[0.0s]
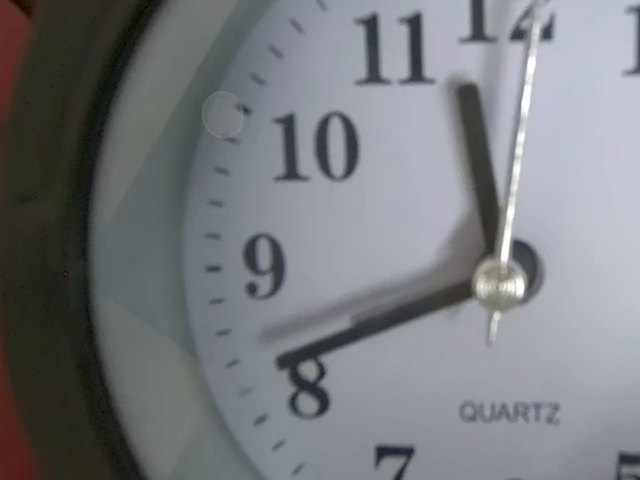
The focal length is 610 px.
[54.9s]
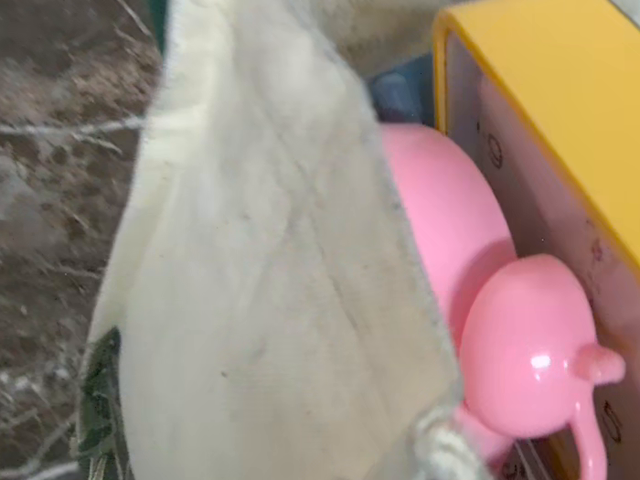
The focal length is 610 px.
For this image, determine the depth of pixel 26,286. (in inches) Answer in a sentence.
The camera is 13.3 inches from pixel 26,286.
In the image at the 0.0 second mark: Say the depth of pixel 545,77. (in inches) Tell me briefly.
Approximately 2.4 inches.
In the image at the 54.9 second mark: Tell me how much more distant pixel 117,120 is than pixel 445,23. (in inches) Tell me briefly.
Around 8.2 inches deeper.
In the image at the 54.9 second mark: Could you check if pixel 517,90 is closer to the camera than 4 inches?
no
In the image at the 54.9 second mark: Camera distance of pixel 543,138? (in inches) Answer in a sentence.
It's roughly 5.3 inches from the lens.
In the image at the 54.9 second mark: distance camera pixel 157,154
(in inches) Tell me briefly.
Maybe 6.6 inches.
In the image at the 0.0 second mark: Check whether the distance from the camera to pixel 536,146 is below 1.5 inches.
no
